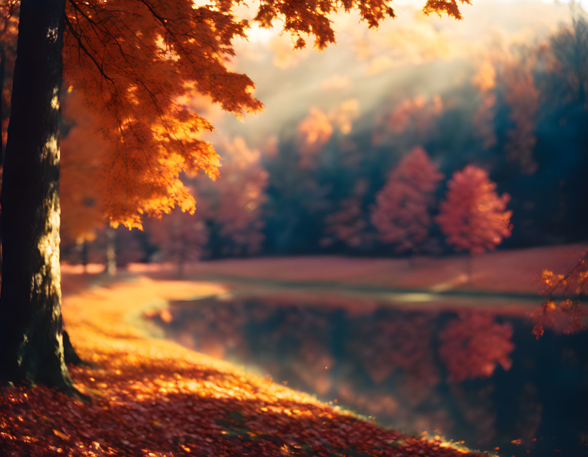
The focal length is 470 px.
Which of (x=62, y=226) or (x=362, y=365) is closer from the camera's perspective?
(x=362, y=365)

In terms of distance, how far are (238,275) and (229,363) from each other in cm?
2910

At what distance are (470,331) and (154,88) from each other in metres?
16.1

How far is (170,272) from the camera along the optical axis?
1639 inches

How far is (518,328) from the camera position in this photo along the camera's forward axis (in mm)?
18984

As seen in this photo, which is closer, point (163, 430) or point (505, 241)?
point (163, 430)

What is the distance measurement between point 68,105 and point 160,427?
1450 centimetres

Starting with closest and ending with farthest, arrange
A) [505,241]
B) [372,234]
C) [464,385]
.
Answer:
[464,385] < [505,241] < [372,234]

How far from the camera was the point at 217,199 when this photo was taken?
49125 millimetres

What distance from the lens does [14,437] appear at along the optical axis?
14.8 ft

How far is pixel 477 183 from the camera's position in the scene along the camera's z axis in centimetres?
3183

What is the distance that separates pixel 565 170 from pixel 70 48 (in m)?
39.2

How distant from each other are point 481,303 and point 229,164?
99.9 ft

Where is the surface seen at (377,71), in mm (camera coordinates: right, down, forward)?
(11370, -21561, 64875)

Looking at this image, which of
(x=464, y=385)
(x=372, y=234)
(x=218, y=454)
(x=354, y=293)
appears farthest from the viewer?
(x=372, y=234)

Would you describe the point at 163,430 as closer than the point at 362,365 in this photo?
Yes

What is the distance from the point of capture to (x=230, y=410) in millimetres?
7469

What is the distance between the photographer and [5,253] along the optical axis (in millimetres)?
5863

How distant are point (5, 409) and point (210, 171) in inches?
159

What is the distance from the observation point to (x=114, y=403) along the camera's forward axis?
6625mm

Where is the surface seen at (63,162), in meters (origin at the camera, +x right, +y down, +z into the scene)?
(-8.43, -2.41, 17.34)

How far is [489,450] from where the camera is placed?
324 inches

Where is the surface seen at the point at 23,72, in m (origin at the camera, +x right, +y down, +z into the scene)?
(-3.35, -1.93, 5.86)
